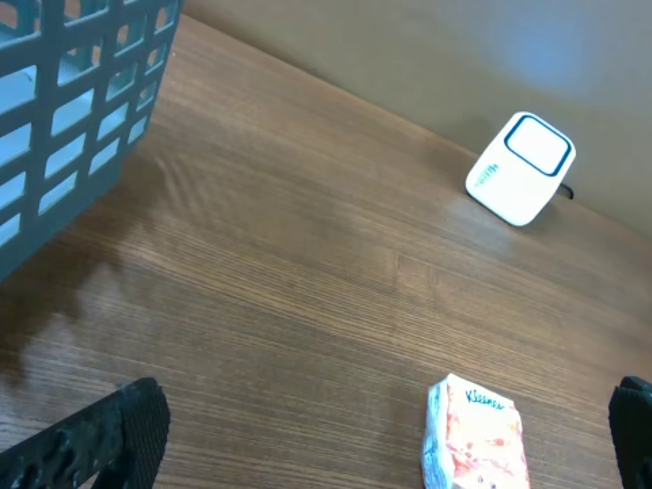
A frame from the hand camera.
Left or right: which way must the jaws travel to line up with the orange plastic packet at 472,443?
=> right
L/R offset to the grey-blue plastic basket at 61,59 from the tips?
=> 11.4 cm to the left
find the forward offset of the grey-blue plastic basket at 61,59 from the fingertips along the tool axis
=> about 9.2 cm
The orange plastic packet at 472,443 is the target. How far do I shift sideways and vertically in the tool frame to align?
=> 4.3 cm to the right, 12.9 cm down
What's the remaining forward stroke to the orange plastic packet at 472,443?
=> about 9.6 cm
